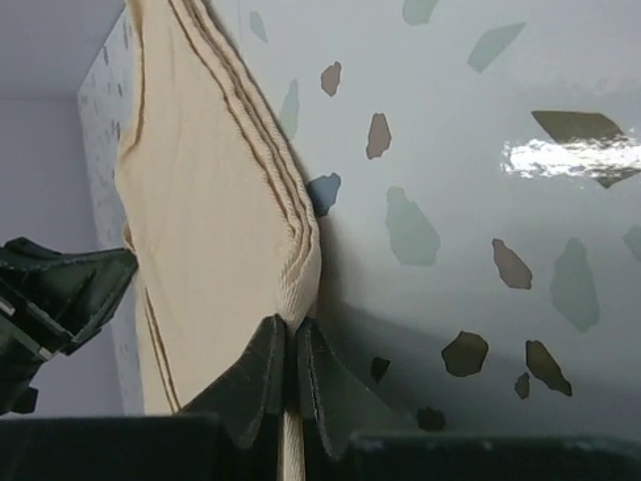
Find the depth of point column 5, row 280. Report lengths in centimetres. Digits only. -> 38.3
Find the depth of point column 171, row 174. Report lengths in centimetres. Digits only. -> 26.2
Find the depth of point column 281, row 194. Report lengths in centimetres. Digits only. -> 15.6
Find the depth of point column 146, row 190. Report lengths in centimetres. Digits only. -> 31.1
